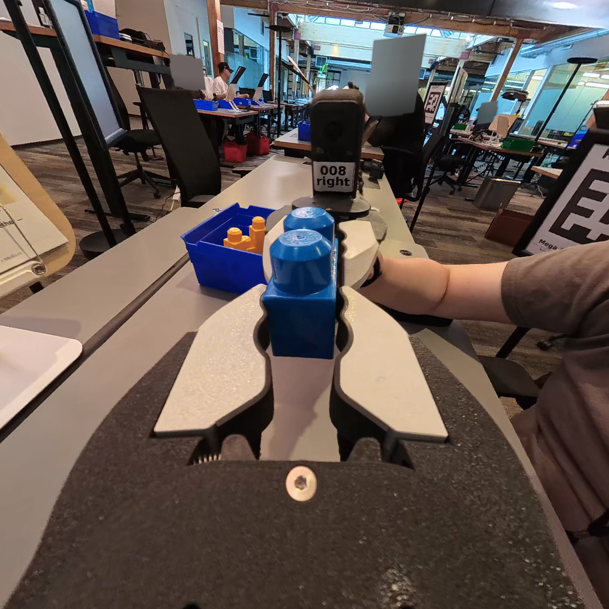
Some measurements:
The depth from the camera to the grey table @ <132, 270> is 51.4cm.
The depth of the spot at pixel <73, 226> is 208.5cm.
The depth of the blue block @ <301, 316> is 11.5cm.
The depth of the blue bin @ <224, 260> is 43.8cm.
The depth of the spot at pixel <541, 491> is 28.2cm.
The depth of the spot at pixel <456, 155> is 431.5cm.
